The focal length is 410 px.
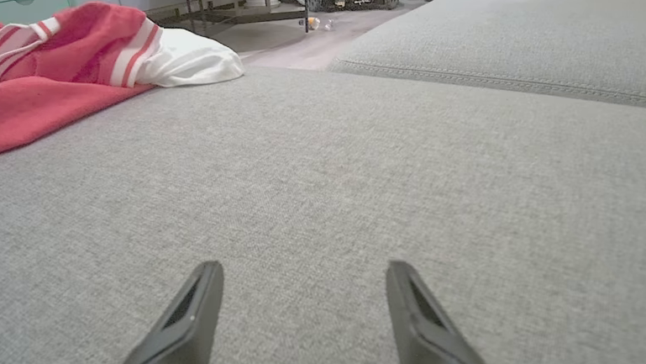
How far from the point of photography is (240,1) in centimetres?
339.7

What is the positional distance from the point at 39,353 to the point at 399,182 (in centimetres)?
13.8

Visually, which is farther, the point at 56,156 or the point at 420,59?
the point at 420,59

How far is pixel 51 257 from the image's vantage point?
14.2cm

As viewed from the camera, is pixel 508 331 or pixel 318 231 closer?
pixel 508 331

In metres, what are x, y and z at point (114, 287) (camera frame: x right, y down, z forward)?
(-0.068, 0.034, 0.128)

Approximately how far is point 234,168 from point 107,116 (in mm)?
127

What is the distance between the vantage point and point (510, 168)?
18.1cm

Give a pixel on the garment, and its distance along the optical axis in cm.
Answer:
[13, 97], 23.4 cm

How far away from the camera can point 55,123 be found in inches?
9.55

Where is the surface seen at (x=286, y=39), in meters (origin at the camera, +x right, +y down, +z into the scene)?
(-0.203, -0.760, 2.345)

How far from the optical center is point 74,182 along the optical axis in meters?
0.188

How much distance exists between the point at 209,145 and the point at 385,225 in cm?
11.0

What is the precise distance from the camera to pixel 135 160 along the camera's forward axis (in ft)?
0.672

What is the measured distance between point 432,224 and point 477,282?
1.18 inches

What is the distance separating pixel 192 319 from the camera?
81mm

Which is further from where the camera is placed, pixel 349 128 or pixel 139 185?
pixel 349 128

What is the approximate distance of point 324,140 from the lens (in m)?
0.214
